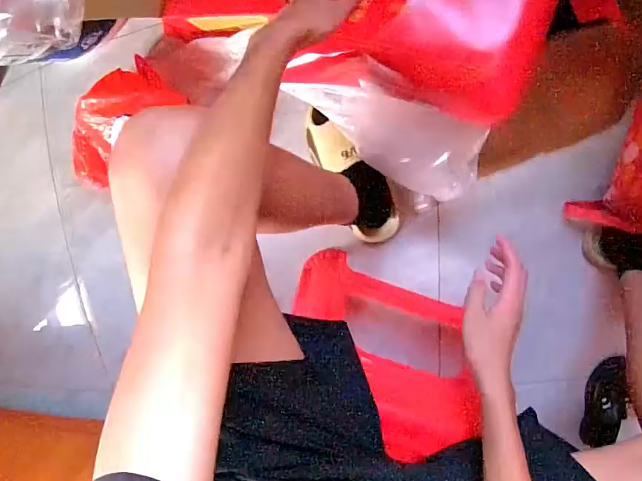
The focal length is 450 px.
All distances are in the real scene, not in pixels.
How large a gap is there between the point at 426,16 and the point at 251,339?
388 millimetres

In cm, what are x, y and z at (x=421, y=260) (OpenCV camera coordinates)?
(19.0, 3.7, 84.4)

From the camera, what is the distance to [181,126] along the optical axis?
31.7 centimetres

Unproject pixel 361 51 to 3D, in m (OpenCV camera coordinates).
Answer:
(0.041, -0.218, 0.483)

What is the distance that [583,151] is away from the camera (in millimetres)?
766

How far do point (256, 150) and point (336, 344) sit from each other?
0.278m

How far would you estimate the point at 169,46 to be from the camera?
0.764m

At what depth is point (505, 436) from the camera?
424mm

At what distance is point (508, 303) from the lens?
486 millimetres

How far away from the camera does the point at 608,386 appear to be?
0.830 meters

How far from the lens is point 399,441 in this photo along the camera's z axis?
54.6 centimetres

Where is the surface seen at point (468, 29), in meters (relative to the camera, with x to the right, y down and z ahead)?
(0.154, -0.240, 0.443)

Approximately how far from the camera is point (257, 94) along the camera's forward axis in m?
0.324

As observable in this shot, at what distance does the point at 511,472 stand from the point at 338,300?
0.391 m

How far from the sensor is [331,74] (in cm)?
55.4
